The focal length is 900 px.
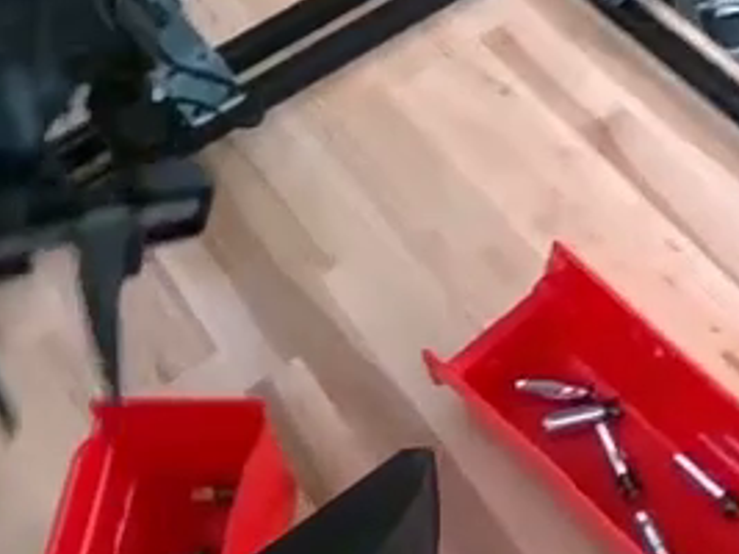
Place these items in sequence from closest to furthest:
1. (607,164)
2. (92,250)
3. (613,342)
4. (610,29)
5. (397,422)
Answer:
(92,250)
(613,342)
(397,422)
(607,164)
(610,29)

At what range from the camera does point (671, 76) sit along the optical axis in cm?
69.1

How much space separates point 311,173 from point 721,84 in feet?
1.065

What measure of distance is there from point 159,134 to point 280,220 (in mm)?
124

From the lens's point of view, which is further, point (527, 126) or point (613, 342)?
point (527, 126)

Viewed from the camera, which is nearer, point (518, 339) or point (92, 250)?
point (92, 250)

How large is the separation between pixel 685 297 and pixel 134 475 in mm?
364

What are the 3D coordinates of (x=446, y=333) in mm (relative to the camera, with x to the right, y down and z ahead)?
(55, 39, 617)

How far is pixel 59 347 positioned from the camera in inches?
27.33

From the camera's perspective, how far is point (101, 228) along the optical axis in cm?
41.5

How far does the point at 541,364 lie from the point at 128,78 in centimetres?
37.6

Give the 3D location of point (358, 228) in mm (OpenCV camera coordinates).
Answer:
(-5, -35, 686)

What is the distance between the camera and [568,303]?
0.543 meters

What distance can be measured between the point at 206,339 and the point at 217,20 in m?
0.330

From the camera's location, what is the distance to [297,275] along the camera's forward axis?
2.221 ft

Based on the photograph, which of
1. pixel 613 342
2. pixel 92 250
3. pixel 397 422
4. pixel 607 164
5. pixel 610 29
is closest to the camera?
pixel 92 250

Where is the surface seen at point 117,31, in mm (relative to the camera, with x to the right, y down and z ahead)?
(-172, -171, 682)

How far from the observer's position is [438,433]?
0.578 metres

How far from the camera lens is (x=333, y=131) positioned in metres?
0.747

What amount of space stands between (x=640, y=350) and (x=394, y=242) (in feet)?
0.749

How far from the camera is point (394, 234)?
674mm

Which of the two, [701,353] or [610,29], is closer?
[701,353]

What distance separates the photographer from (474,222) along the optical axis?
662 millimetres
